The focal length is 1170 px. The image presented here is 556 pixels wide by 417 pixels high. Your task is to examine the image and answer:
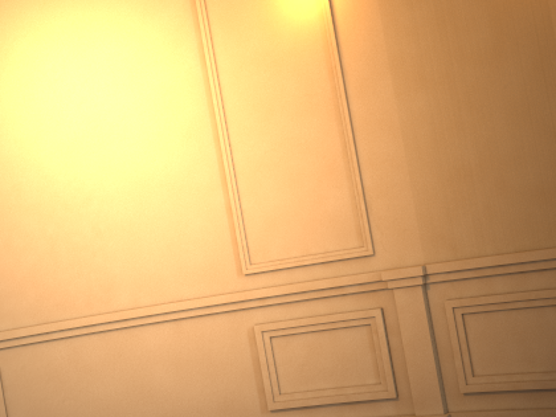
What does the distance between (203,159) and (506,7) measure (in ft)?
5.67

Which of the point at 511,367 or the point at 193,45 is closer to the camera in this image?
the point at 511,367

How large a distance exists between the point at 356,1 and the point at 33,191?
1962 millimetres

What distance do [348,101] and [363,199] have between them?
49 cm

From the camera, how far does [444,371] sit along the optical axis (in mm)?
5694

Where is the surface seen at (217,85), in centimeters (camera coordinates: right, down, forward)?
(-31, -64, 606)

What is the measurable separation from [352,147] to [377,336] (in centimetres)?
94

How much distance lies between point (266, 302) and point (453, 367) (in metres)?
1.00

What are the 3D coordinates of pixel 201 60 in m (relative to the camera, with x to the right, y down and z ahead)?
(-0.40, -0.77, 6.10)

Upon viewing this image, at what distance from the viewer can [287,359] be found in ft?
19.8

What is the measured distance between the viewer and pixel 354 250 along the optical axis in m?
5.86

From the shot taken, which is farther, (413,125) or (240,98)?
(240,98)

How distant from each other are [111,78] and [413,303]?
197 cm

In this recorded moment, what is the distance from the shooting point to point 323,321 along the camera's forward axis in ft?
19.4

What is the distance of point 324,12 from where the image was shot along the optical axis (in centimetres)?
584

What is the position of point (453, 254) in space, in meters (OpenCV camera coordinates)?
(0.82, 0.22, 5.62)

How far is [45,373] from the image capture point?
20.2 ft

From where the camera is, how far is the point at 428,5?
18.3 feet

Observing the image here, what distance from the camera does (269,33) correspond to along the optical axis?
19.6ft

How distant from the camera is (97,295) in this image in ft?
20.3
